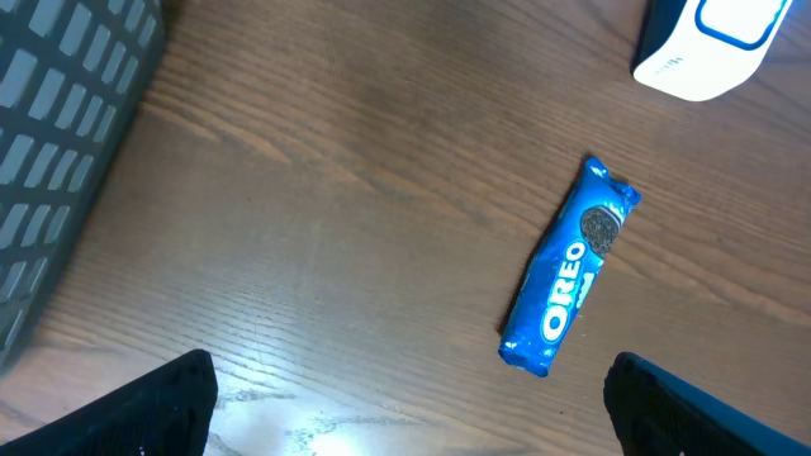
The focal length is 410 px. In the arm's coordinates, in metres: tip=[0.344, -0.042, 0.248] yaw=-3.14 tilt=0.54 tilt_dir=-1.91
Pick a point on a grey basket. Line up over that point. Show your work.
Grey basket: pixel (80, 44)
Where the gripper would land: (347, 282)
Error right in the image ≈ -0.150 m
Error up in the image ≈ 0.135 m
Image right, in the arm's axes = (cos(yaw), sin(yaw)) = (cos(-3.14), sin(-3.14)) = (-1.000, -0.002)
Image up, in the arm's axes = (-sin(yaw), cos(yaw)) = (0.002, -1.000)
Move = error right × image right + error up × image up = -0.150 × (-1.000, -0.002) + 0.135 × (0.002, -1.000) = (0.150, -0.135) m
Goal = tip + move = (0.344, -0.042) + (0.150, -0.135) = (0.494, -0.177) m
Length of the move = √(0.150² + (-0.135)²) = 0.202 m
Already lined up (within 0.02 m)? 0.202 ≥ 0.02, so no
